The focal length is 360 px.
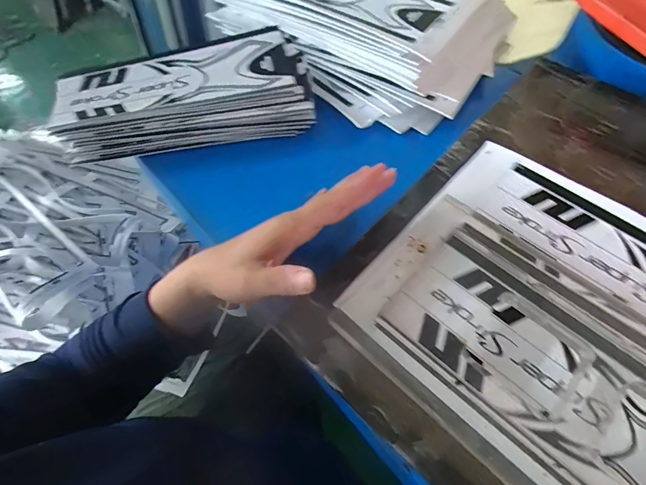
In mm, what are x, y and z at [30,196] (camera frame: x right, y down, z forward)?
(-502, -79, 610)

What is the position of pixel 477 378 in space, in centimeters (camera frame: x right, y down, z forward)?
(10.7, 9.4, 24.6)

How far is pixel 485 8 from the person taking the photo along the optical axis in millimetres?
442

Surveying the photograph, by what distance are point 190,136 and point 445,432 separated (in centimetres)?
37.7

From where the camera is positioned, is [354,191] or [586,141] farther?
[586,141]

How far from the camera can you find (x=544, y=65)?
41.8 cm

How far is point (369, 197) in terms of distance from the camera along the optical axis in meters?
0.292

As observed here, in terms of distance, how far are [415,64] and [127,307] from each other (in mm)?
401

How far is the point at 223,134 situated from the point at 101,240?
33.0 centimetres

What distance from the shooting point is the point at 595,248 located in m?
0.299

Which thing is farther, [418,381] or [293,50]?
[293,50]

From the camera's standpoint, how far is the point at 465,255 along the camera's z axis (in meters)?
0.289

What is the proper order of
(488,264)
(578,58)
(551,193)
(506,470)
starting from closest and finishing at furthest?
1. (506,470)
2. (488,264)
3. (551,193)
4. (578,58)

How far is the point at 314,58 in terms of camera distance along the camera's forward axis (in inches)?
17.22

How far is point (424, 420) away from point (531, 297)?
4.76 inches

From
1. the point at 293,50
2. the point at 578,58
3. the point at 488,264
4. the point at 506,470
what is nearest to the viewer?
the point at 506,470

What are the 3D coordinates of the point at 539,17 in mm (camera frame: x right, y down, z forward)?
(502, -519, 821)

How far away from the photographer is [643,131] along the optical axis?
14.42 inches

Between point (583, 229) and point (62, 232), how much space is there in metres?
0.697

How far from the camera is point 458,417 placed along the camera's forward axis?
238mm

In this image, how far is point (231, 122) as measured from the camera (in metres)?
0.393

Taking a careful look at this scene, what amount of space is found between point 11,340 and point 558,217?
784mm

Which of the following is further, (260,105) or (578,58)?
(578,58)
